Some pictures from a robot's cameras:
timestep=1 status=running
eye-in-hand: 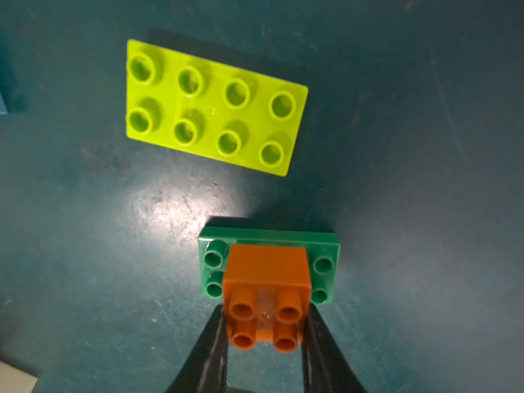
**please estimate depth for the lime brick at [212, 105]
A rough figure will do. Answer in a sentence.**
The lime brick at [212, 105] is at a depth of 8 centimeters.

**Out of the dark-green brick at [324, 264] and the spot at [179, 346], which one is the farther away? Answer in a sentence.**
Of the dark-green brick at [324, 264] and the spot at [179, 346], the one sitting further away is the spot at [179, 346].

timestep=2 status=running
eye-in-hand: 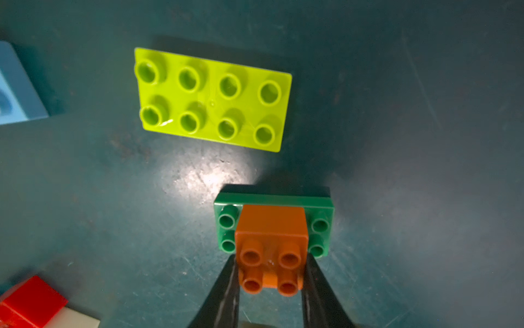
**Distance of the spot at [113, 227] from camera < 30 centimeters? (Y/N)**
Y

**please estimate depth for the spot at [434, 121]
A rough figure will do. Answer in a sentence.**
The spot at [434, 121] has a depth from the camera of 9 centimeters.

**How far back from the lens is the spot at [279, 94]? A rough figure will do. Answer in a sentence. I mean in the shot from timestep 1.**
The spot at [279, 94] appears at a camera distance of 8 centimeters.

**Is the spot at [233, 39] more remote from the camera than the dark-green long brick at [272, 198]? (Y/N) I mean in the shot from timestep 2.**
N

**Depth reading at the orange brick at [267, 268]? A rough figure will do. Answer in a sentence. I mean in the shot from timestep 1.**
The range from the camera to the orange brick at [267, 268] is 8 centimeters.

